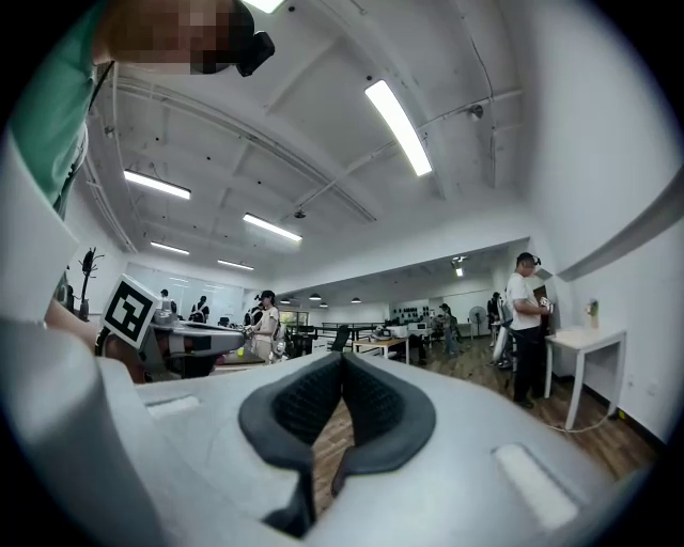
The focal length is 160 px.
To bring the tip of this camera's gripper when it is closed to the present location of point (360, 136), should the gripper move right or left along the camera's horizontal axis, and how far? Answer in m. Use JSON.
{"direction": "right", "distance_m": 0.241}

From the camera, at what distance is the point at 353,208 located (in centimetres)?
341.8

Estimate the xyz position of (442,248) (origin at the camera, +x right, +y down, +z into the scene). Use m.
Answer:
(1.772, -0.438, 2.619)

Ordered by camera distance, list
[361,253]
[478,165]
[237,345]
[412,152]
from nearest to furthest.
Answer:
[237,345]
[412,152]
[478,165]
[361,253]

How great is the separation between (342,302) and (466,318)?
507.0cm

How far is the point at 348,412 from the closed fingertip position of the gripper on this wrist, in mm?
2310

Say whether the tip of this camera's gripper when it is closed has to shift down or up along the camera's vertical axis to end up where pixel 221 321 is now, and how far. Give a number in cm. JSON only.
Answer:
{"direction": "down", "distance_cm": 172.3}

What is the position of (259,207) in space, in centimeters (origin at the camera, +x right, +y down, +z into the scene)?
(-209.9, -160.0, 353.5)

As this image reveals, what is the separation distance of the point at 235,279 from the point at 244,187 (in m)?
4.25

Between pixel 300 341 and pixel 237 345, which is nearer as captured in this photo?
pixel 237 345

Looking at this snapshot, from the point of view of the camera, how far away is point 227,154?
2037mm

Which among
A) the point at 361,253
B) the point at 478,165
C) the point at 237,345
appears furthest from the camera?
the point at 361,253

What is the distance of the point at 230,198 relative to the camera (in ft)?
10.19

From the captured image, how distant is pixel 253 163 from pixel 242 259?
484.0 centimetres

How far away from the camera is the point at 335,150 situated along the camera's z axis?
2.15m

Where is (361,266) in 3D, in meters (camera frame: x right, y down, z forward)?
(0.406, -0.144, 3.751)

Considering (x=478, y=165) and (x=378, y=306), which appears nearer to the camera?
(x=478, y=165)

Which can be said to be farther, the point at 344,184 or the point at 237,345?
the point at 344,184

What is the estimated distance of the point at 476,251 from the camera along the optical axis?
2275 millimetres

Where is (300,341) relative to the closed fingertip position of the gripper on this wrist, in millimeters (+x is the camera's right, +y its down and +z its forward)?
(-890, 1360, 2995)

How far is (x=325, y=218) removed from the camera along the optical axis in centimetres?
399.4

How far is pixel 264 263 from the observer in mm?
6665

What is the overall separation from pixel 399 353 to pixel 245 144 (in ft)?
19.99

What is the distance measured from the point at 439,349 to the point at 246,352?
5.91 meters

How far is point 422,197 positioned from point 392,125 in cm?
211.2

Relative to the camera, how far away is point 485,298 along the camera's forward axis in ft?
16.74

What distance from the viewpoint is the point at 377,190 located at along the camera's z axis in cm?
296.3
